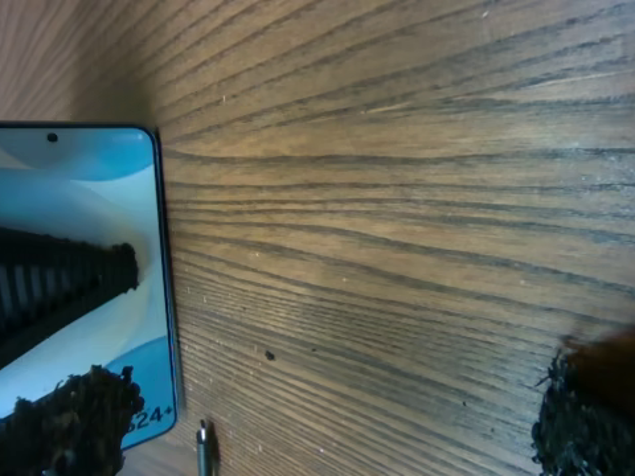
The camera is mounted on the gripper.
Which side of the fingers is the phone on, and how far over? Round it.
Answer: Left: 11cm
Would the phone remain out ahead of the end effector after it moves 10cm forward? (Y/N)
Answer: N
